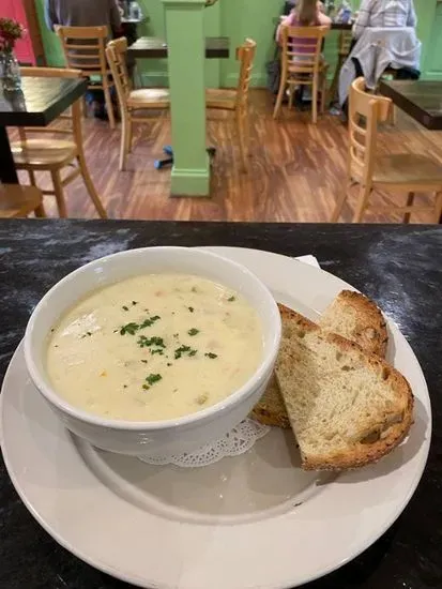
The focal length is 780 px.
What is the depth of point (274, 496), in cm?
43.4
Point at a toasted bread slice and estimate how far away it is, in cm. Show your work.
Pixel: (338, 397)
Endpoints: (283, 310), (383, 455)
Span in the image = √((383 - 283)² + (455 - 310)²) = 176 px
Physical span ≈ 10.8 cm
Depth = focal length × physical span / span in the image = 780 × 10.8 / 176 = 47.9 cm
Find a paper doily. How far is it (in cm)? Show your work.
Pixel: (216, 448)
Endpoints: (143, 462), (270, 428)
Span in the image = √((270 - 143)² + (462 - 428)²) = 131 px
Physical span ≈ 7.7 cm
Depth = focal length × physical span / span in the image = 780 × 7.7 / 131 = 45.8 cm
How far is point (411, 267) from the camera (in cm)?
63.6
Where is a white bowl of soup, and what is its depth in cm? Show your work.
Pixel: (153, 348)
Endpoints: (27, 365), (279, 331)
Span in the image = √((279 - 27)² + (365 - 331)²) = 254 px
Physical span ≈ 15.6 cm
Depth = focal length × physical span / span in the image = 780 × 15.6 / 254 = 47.9 cm
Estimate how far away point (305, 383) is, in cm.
49.0
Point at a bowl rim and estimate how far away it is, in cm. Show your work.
Pixel: (157, 423)
Endpoints: (27, 365), (279, 337)
Span in the image = √((279 - 27)² + (365 - 337)²) = 254 px
Physical span ≈ 13.4 cm
Depth = focal length × physical span / span in the image = 780 × 13.4 / 254 = 41.1 cm
